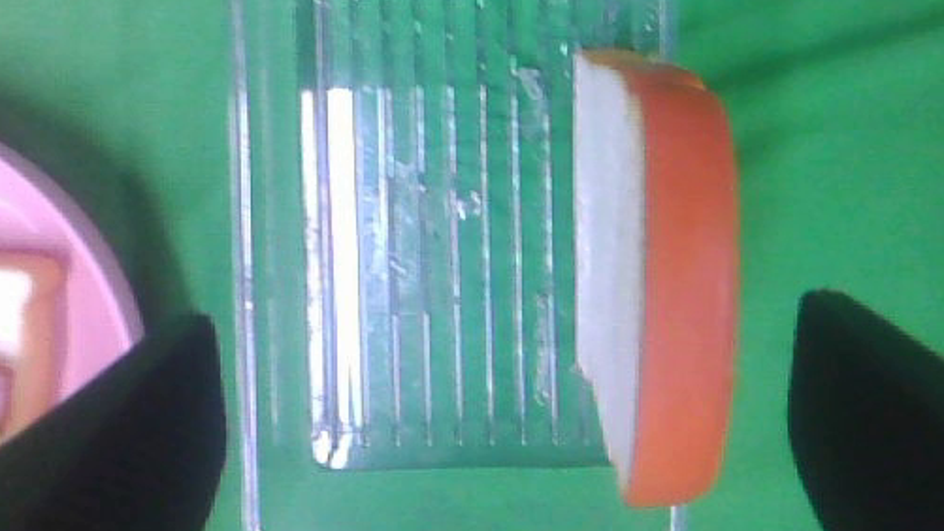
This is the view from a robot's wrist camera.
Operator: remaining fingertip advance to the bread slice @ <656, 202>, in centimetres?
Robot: That'd be 7.3 centimetres.
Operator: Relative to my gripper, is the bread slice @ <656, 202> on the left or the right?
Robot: Should be right.
